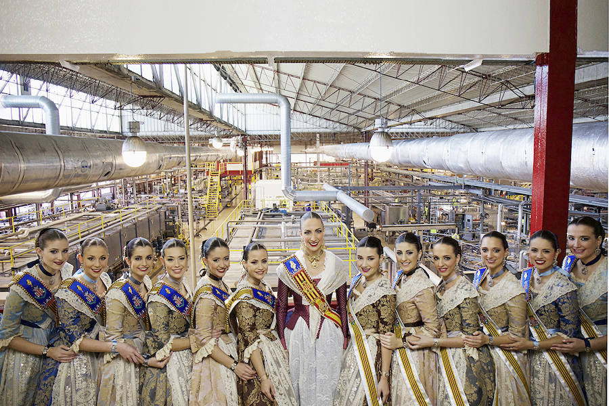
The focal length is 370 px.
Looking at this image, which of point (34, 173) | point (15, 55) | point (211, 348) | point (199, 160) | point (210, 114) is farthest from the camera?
point (199, 160)

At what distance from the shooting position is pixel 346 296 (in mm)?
2537

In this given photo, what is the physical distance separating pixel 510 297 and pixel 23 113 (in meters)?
16.6

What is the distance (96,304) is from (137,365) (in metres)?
0.48

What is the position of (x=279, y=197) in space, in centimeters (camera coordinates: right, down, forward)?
(-112, -23, 1658)

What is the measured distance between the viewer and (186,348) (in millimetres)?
2373

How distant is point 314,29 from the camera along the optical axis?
272 cm

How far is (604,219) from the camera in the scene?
11906 mm

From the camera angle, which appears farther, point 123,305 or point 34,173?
point 34,173

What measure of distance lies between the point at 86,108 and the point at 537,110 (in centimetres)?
2016

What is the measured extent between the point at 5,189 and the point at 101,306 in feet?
6.30

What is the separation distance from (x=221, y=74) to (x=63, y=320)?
44.6ft

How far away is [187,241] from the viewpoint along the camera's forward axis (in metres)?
16.6

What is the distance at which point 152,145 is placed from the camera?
7.87 m

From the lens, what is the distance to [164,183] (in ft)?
81.6

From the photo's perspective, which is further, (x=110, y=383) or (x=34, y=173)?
(x=34, y=173)

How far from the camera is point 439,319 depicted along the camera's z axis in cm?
246

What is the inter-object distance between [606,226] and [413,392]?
868cm

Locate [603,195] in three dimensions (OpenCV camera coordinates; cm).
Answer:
(1142, -27, 1398)

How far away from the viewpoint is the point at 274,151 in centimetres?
3947

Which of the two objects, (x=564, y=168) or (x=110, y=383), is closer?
(x=110, y=383)

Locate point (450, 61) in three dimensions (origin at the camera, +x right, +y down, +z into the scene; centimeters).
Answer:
(121, -117, 303)

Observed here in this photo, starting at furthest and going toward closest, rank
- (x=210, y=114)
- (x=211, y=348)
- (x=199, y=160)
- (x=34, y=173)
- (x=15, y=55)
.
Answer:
(x=199, y=160) > (x=210, y=114) > (x=34, y=173) > (x=15, y=55) > (x=211, y=348)
